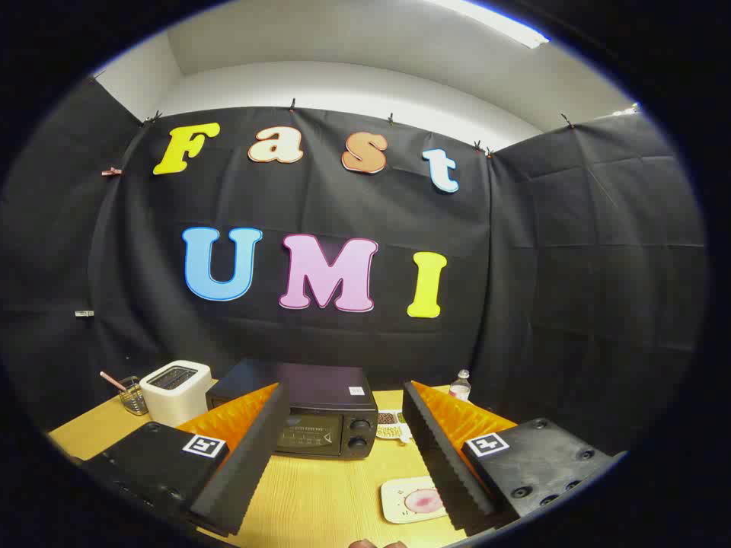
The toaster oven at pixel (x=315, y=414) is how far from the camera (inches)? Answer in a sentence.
From the viewpoint of this photo, the toaster oven at pixel (x=315, y=414) is 14 inches away.

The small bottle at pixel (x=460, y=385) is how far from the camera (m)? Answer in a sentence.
In camera coordinates, the small bottle at pixel (x=460, y=385) has a depth of 0.57 metres.

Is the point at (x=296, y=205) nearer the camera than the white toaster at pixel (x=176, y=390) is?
No.

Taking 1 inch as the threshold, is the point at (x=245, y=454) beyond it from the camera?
Yes.

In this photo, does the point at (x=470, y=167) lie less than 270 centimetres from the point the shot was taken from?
Yes.

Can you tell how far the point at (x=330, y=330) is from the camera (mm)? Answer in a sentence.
The estimated depth of the point at (x=330, y=330) from the camera is 879 millimetres.

